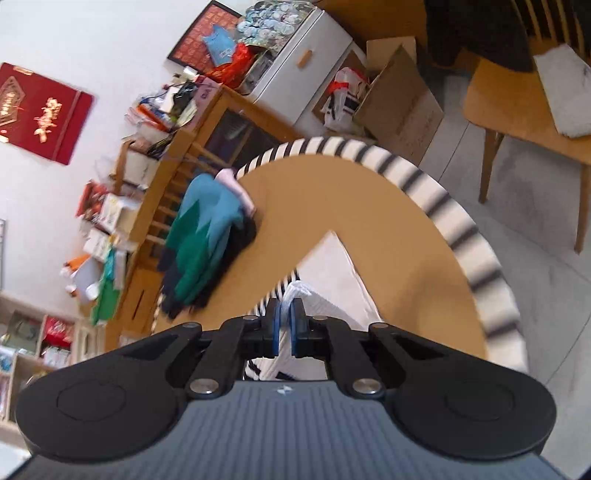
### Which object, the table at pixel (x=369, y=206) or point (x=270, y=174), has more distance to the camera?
Point (x=270, y=174).

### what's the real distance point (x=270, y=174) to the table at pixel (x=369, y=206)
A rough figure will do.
25 cm.

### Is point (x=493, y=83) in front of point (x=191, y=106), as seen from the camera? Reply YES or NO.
YES.

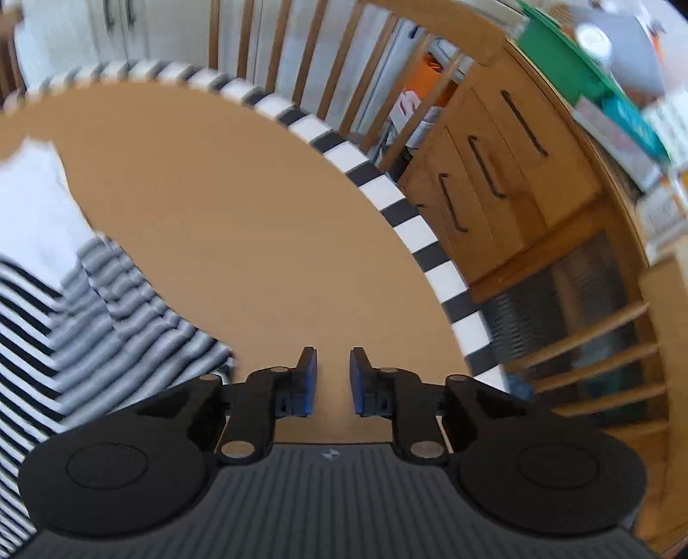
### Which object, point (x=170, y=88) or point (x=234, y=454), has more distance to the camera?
Point (x=170, y=88).

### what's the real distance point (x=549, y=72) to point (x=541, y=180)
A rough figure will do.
26 cm.

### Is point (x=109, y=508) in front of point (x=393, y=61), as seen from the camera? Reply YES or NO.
YES.

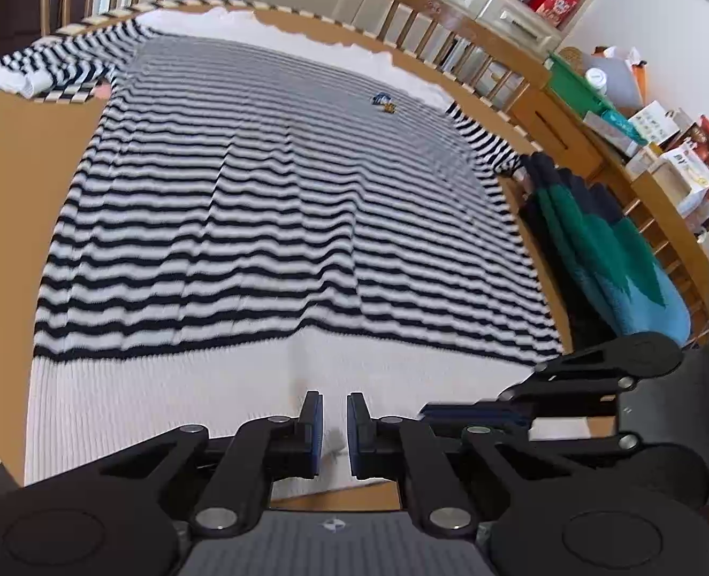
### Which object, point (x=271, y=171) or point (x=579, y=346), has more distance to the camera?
Point (x=579, y=346).

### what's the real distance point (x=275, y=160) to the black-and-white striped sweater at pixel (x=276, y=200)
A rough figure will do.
5 cm.

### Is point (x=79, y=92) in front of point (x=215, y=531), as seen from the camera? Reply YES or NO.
NO.

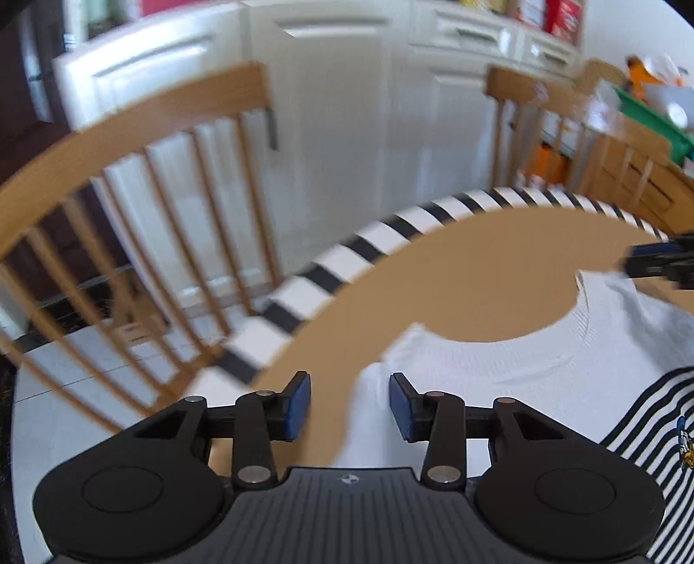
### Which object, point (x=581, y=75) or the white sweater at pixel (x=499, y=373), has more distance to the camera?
Point (x=581, y=75).

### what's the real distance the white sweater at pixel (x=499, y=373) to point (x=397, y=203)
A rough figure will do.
96 cm.

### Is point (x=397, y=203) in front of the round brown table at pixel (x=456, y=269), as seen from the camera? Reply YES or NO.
NO.

